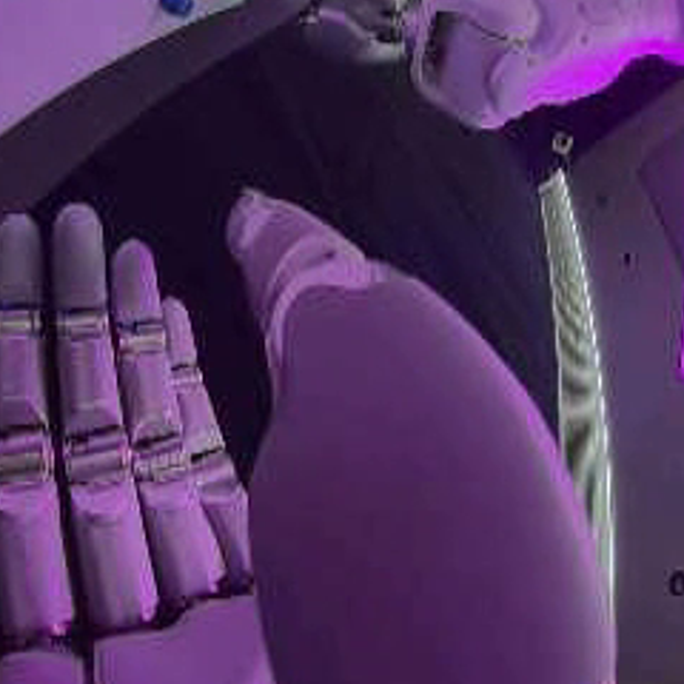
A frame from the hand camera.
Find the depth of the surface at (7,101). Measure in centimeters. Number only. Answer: 14.5
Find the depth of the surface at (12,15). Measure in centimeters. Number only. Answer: 11.5
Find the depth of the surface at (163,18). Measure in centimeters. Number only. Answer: 24.6
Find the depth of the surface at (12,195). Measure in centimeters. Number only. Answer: 21.2
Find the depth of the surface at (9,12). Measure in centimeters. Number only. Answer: 11.2
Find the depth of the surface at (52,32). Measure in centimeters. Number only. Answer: 14.8
